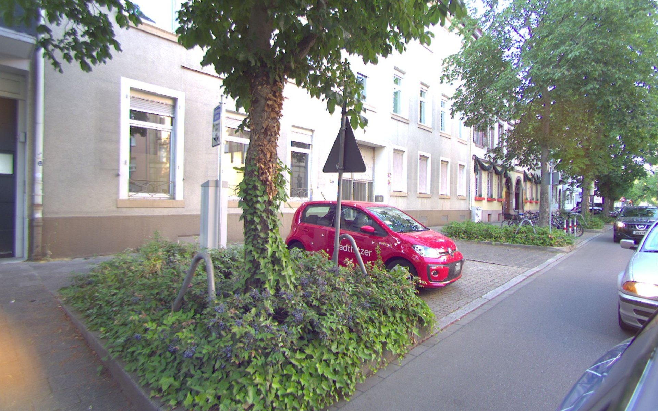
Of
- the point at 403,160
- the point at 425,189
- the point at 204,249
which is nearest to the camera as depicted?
the point at 204,249

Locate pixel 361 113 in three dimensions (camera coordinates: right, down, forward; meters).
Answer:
(0.35, -0.80, 3.22)

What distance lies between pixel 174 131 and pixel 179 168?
0.90 m

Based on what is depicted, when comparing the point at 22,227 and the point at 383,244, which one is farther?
the point at 22,227

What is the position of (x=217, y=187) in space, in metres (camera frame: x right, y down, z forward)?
(-11.13, -1.45, 35.21)

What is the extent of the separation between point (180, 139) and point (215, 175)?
2788 centimetres

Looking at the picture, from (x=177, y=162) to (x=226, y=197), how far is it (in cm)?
2698

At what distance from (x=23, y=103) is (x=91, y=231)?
8.99ft

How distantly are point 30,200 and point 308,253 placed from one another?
541 centimetres

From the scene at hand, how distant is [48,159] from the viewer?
668 centimetres

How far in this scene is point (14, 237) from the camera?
267 inches

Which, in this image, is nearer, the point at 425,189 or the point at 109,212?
the point at 109,212

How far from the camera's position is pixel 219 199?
35002 mm

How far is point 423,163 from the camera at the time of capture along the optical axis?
707 inches

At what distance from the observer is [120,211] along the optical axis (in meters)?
7.59

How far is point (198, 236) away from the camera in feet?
18.9

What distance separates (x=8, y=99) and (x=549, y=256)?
13.6 m

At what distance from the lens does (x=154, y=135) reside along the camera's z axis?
569 inches

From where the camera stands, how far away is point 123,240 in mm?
7586

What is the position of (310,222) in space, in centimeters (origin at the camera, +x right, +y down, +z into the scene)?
(-29, 41, 693)

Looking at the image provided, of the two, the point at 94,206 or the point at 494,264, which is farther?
the point at 494,264

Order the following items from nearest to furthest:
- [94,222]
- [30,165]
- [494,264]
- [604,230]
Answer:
[30,165] < [94,222] < [494,264] < [604,230]

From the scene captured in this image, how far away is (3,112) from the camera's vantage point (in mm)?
6652
